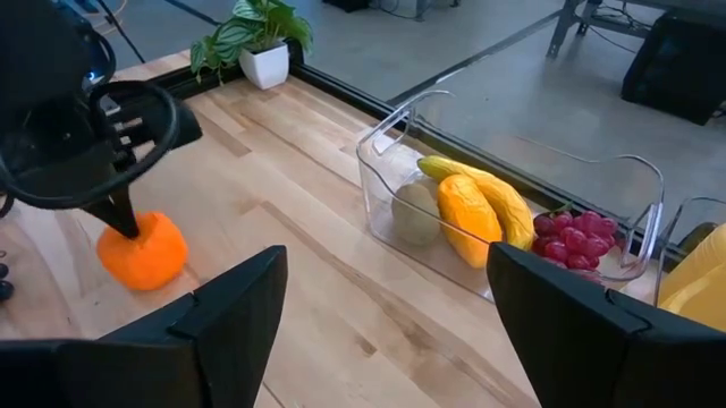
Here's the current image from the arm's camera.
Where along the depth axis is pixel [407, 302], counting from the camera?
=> Approx. 35.8 centimetres.
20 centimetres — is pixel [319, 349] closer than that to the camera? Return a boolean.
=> False
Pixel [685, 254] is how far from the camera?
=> Approx. 35.1 centimetres.
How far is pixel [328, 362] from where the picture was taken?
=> Approx. 31.6 centimetres.
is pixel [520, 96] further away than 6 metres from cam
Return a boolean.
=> False
